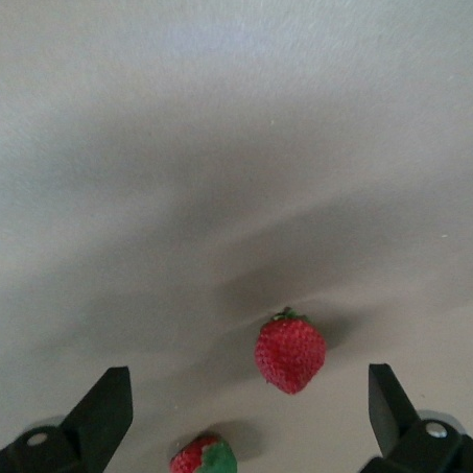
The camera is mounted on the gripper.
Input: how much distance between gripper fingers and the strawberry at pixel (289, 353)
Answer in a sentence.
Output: Distance is 2.7 cm.
